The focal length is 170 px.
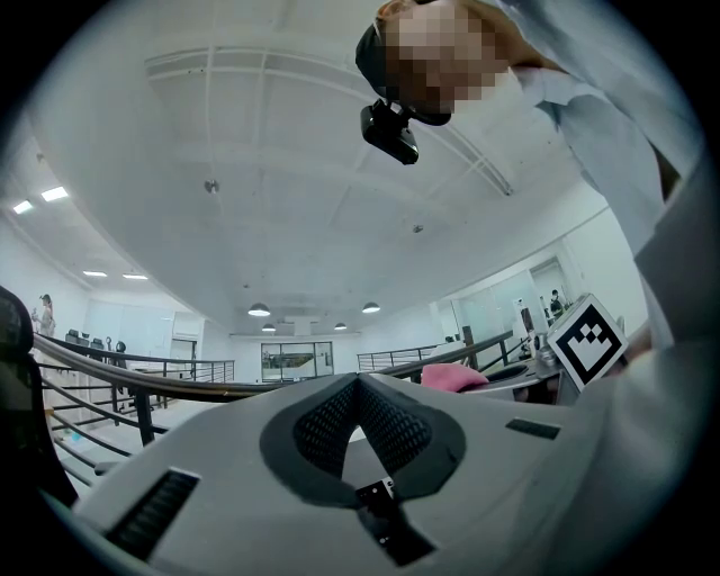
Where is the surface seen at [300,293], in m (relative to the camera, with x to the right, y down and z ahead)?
(-2.141, 0.179, 5.783)

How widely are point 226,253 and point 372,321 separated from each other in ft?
17.493

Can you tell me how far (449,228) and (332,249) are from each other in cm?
286.8

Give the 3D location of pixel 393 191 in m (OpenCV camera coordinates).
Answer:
(0.540, -1.664, 2.685)

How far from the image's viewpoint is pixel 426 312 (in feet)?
16.312

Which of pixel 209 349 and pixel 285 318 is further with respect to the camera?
pixel 285 318

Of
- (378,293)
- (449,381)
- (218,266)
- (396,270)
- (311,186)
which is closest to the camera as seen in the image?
(449,381)

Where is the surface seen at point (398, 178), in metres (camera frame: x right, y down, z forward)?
(0.598, -1.780, 2.446)

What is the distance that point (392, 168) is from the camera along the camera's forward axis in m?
2.261

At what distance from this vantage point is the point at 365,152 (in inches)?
78.62

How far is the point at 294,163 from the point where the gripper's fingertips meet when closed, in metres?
2.781

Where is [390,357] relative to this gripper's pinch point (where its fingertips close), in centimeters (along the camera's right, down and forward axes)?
(101.7, 239.3, 560.2)

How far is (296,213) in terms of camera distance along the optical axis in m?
2.860

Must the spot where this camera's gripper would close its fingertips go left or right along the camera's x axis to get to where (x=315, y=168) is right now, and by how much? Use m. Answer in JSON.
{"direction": "left", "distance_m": 0.679}

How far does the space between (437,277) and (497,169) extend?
8.792ft

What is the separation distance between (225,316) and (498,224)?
779.1 centimetres

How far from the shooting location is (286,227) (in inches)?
123.31

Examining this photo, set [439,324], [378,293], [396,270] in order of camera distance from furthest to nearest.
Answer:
[378,293]
[396,270]
[439,324]

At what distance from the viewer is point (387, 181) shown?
2.493 m

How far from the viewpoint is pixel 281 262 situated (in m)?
4.125

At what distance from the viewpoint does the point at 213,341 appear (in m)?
4.263

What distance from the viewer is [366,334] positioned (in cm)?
751.7

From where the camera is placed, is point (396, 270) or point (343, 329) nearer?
point (396, 270)

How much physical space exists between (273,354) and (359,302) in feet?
13.439

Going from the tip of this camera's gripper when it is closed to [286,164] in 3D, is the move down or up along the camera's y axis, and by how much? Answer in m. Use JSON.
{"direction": "up", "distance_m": 1.798}

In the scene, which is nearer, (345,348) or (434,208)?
(434,208)

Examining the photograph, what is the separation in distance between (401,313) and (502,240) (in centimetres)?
391.9
